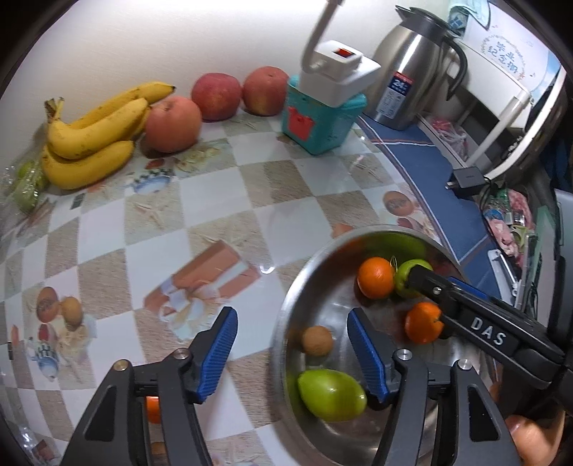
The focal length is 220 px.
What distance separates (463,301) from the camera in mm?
88

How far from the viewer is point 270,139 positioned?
0.258 metres

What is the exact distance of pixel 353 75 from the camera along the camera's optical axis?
159 mm

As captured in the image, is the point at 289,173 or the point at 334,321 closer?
the point at 334,321

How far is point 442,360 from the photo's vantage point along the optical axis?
17.9cm

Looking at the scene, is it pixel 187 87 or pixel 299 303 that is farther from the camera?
pixel 187 87

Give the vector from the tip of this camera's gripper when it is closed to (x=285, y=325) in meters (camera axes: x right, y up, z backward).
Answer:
(-0.002, -0.014, -0.011)

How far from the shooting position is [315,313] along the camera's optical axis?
17.7 cm

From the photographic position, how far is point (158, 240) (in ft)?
0.583

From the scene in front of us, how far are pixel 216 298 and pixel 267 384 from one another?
0.081 m

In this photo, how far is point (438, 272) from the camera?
205 mm

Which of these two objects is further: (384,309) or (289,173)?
(289,173)

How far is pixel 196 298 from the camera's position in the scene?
0.546 feet

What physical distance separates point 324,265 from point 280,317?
53 mm

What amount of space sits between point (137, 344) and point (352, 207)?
253 millimetres

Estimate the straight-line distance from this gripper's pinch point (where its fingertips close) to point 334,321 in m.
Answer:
0.067

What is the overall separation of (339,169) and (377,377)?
0.799 ft

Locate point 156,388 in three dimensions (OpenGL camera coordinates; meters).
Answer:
(-0.050, -0.051, -0.060)

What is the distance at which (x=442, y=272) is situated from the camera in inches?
7.96

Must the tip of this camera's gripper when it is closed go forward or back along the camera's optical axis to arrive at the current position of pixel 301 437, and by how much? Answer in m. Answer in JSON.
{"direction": "back", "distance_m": 0.021}

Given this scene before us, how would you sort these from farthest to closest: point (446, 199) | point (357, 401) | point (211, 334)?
1. point (446, 199)
2. point (357, 401)
3. point (211, 334)

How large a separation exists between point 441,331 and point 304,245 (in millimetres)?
168

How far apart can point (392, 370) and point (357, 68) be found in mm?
260

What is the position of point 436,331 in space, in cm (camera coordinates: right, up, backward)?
(13.3, -7.2, -15.9)

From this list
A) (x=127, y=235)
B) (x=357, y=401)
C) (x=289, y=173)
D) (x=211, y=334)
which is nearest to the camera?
(x=211, y=334)

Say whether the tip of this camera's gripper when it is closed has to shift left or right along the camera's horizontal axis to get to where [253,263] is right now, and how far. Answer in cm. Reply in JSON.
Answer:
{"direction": "left", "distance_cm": 3.2}

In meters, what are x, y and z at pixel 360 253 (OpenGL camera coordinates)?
(0.064, -0.001, -0.193)
